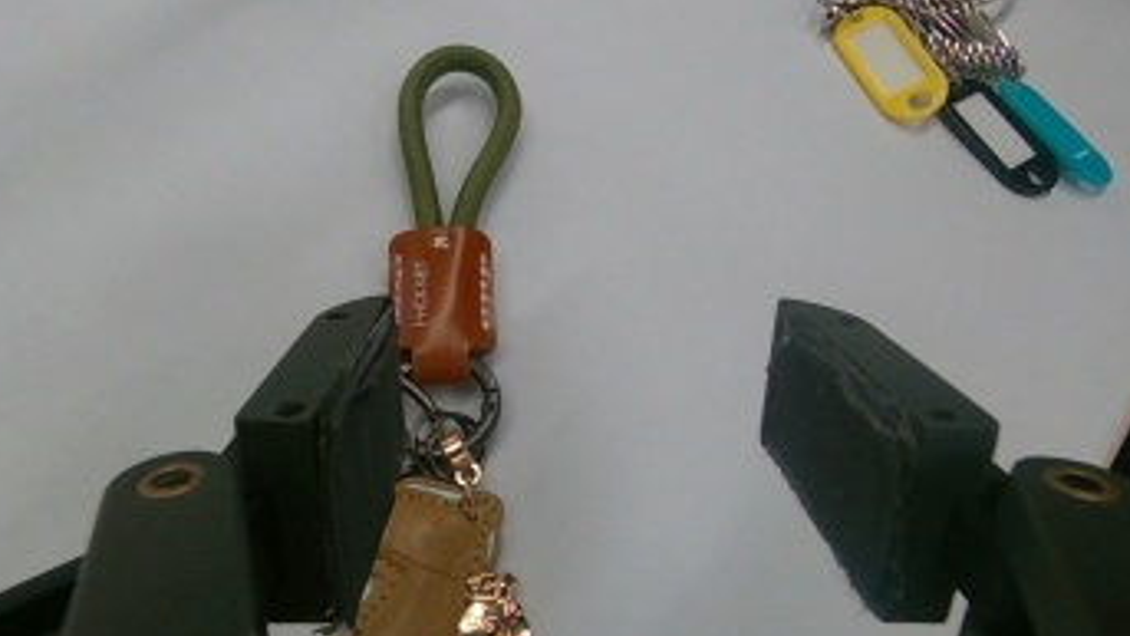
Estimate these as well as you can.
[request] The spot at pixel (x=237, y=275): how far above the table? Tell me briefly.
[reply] Its height is 0.0 cm.
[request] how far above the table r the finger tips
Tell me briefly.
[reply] The drop is 6.8 cm.
